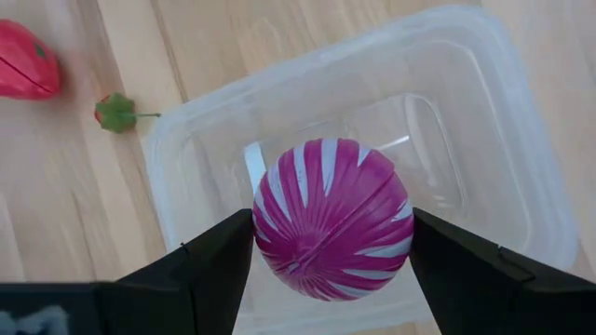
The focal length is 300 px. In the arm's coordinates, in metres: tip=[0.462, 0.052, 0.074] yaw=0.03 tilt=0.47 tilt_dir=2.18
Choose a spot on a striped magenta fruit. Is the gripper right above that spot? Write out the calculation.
Striped magenta fruit: pixel (333, 218)
Going straight down, the gripper lands at: (328, 220)
Offset right in the picture: about 0.005 m
Offset up in the picture: about 0.005 m
Picture right, in the arm's axes = (cos(yaw), sin(yaw)) = (cos(0.03), sin(0.03)) = (1.000, 0.030)
Picture up, in the arm's axes = (-sin(yaw), cos(yaw)) = (-0.030, 1.000)
Move = offset right * picture right + offset up * picture up = 0.005 * (1.000, 0.030) + 0.005 * (-0.030, 1.000) = (0.005, 0.005) m
Goal = tip + move = (0.462, 0.052) + (0.005, 0.005) = (0.467, 0.057) m
Distance to move = sqrt(0.005^2 + 0.005^2) = 0.007 m
Lined up (within 0.02 m)? 0.007 < 0.02, so yes
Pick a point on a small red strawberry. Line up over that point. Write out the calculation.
Small red strawberry: pixel (116, 116)
Going straight down, the gripper lands at: (328, 220)
Offset right in the picture: about -0.155 m
Offset up in the picture: about 0.058 m
Picture right, in the arm's axes = (cos(yaw), sin(yaw)) = (cos(0.03), sin(0.03)) = (1.000, 0.030)
Picture up, in the arm's axes = (-sin(yaw), cos(yaw)) = (-0.030, 1.000)
Move = offset right * picture right + offset up * picture up = -0.155 * (1.000, 0.030) + 0.058 * (-0.030, 1.000) = (-0.157, 0.053) m
Goal = tip + move = (0.462, 0.052) + (-0.157, 0.053) = (0.305, 0.105) m
Distance to move = sqrt((-0.157)^2 + 0.053^2) = 0.166 m
Already lined up (within 0.02 m)? 0.166 >= 0.02, so no
